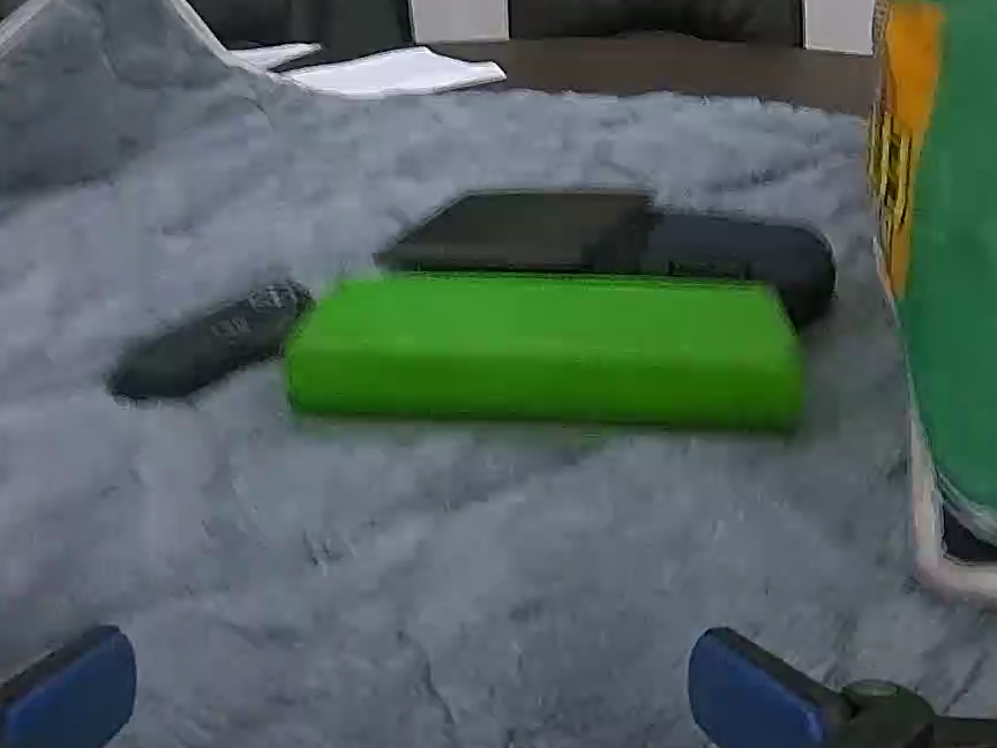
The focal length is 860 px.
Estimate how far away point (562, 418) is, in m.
0.244
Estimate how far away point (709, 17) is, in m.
1.168
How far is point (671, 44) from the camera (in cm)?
85.9
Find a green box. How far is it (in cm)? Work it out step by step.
Location: (398, 344)
Edge pixels: (293, 340), (800, 357)
Apparent size = sqrt((800 - 293)**2 + (357 - 340)**2) = 507 px
Real size ~ 15.0 cm
Depth = focal length * real size / apparent size = 860 * 15.0 / 507 = 25.4 cm
